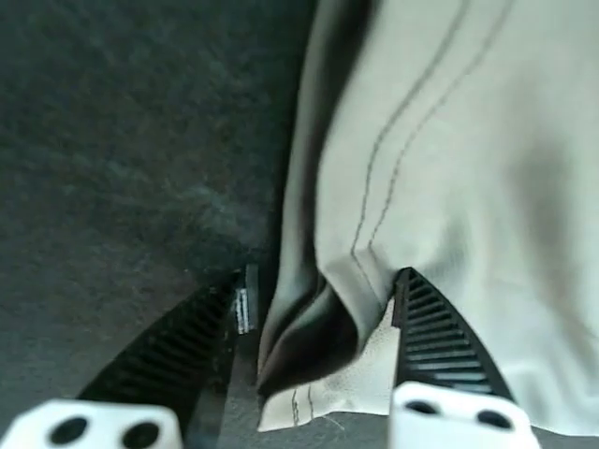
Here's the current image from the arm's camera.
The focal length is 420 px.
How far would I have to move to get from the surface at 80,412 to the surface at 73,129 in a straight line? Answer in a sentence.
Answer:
The distance is about 0.069 metres.
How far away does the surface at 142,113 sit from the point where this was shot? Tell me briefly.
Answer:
Estimated at 0.106 metres.
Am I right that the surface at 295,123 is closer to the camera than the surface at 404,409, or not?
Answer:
No.
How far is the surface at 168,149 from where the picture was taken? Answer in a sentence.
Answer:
Its depth is about 0.110 metres.
